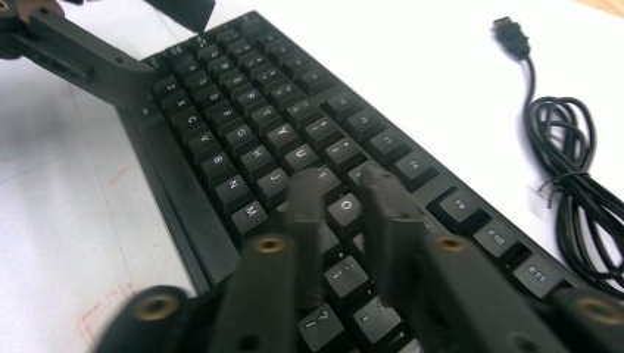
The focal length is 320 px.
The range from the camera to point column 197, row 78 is 21.1 cm.
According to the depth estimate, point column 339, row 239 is 14.2 cm from the camera.
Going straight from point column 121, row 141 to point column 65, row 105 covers 6.8 cm.
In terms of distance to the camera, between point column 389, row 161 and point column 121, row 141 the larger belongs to point column 121, row 141.
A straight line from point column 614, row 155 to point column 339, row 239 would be 17.0 cm long.
